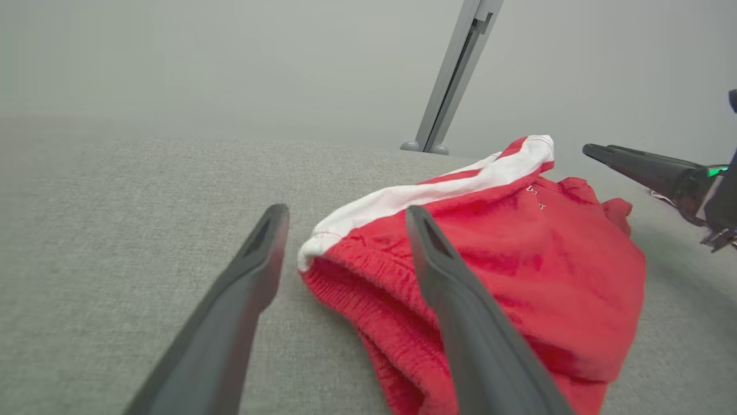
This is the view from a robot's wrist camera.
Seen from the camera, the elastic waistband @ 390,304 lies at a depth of 14.4 cm.
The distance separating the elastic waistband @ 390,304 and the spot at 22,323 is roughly 16.7 cm.
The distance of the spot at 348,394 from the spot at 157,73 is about 61.6 cm.
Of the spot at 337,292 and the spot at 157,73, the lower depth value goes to the spot at 337,292.
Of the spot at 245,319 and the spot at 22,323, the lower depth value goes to the spot at 245,319.
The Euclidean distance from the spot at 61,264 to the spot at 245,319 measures 16.2 cm.
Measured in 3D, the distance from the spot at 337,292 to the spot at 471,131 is 62.0 cm.
